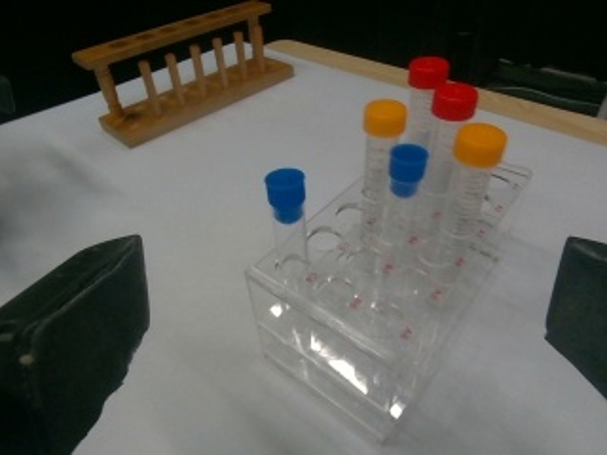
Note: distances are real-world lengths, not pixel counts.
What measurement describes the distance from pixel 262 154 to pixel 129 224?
141mm

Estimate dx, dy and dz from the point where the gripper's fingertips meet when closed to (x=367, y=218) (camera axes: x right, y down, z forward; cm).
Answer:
(2.4, -1.1, 10.4)

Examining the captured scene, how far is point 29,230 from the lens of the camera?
0.336 m

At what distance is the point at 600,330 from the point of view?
7.5cm

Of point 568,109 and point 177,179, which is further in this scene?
point 568,109

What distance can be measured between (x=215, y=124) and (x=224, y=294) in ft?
0.813

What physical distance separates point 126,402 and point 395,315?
0.503ft

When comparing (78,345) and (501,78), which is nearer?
(78,345)

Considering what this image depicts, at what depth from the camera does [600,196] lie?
1.070 feet

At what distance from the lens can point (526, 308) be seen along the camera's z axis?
25.2 centimetres

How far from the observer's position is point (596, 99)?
1722mm

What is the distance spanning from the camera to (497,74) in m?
1.959

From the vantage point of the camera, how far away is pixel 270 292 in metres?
0.186

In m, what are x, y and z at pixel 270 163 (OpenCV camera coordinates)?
(-0.031, -0.060, 0.391)

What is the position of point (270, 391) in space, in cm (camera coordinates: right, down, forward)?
(-1.8, 8.8, 22.1)

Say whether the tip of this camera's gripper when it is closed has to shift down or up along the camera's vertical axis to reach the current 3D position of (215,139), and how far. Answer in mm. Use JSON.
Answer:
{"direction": "up", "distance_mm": 99}

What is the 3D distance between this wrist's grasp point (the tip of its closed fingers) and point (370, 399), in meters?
0.098

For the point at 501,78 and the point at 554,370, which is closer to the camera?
the point at 554,370

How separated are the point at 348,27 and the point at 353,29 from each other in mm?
24

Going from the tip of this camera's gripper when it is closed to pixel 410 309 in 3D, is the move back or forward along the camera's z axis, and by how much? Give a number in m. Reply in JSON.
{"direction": "forward", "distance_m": 0.058}

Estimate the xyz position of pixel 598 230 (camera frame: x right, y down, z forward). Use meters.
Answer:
(0.215, 0.002, 0.297)

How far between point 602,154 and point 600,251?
37.0 centimetres

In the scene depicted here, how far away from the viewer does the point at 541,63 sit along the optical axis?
6.404ft

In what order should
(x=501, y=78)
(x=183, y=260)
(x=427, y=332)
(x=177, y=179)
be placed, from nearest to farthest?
1. (x=427, y=332)
2. (x=183, y=260)
3. (x=177, y=179)
4. (x=501, y=78)

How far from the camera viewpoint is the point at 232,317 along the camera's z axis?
26.0 centimetres

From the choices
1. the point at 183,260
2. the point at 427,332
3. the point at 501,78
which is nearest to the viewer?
the point at 427,332

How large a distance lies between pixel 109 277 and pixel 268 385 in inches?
6.76
